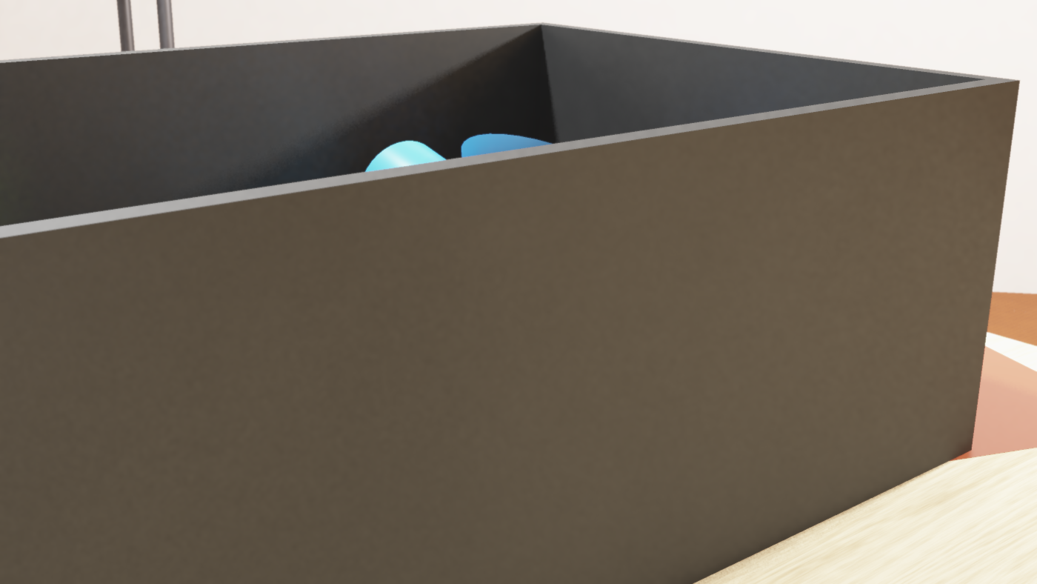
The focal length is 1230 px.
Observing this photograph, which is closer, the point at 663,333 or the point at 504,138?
the point at 663,333

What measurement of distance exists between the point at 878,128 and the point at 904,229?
0.064m

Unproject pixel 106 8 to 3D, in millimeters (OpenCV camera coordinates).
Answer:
(-1396, -960, 4164)

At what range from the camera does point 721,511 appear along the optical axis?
1.932ft

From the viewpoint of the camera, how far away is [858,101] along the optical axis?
592 mm

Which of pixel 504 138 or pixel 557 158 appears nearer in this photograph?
pixel 557 158

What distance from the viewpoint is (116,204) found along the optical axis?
764mm

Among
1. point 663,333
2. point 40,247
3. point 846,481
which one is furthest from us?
point 846,481

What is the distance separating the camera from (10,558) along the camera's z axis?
0.366m

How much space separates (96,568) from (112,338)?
0.075 meters

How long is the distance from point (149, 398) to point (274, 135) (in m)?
0.463

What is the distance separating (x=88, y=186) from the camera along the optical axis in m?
0.750

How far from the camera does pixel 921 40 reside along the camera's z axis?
3.838 meters

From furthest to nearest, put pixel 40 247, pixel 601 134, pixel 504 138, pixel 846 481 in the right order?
pixel 601 134 > pixel 504 138 > pixel 846 481 > pixel 40 247

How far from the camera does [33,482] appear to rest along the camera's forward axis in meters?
0.365

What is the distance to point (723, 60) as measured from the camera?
811 mm

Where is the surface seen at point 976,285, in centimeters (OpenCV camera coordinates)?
(25.8, -0.4, 69.1)

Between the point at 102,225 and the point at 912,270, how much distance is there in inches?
17.12

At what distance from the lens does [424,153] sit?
0.767 metres

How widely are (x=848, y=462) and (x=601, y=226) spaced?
0.243 metres

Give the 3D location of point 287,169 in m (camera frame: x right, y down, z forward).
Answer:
(-0.157, -0.083, 0.835)

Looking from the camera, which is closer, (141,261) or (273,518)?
(141,261)

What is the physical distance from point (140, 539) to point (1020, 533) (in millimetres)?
456
